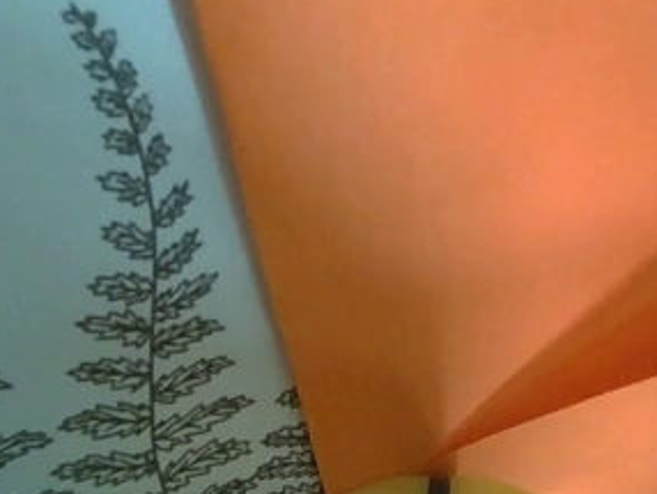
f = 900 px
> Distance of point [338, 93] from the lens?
0.071 m.
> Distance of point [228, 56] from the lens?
0.066 m.
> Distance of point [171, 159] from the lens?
0.068 m.
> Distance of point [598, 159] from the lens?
0.087 m.
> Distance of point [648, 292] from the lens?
0.098 m.
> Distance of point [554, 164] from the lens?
0.085 m.
